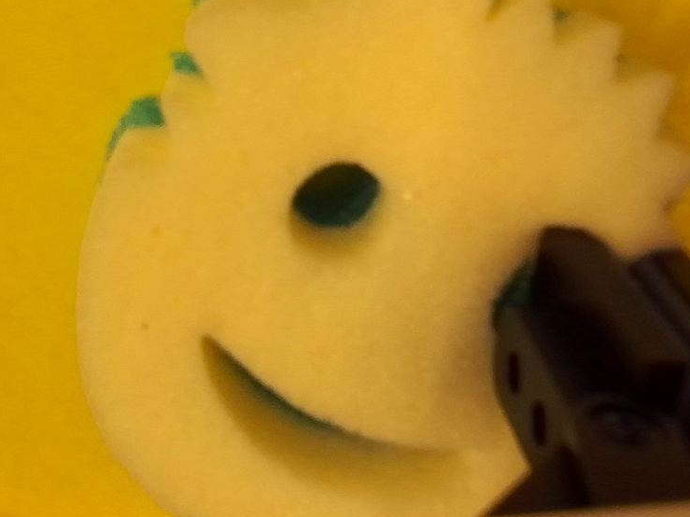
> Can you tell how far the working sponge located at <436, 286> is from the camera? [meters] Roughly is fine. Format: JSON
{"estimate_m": 0.15}
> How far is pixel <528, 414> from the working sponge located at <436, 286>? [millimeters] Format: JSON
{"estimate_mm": 25}
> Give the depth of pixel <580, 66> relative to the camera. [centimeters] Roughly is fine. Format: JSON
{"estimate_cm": 15}
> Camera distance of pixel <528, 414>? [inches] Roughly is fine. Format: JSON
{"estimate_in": 6}
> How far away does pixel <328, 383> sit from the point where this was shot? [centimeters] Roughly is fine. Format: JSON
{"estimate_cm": 16}
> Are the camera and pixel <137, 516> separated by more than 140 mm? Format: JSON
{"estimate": true}
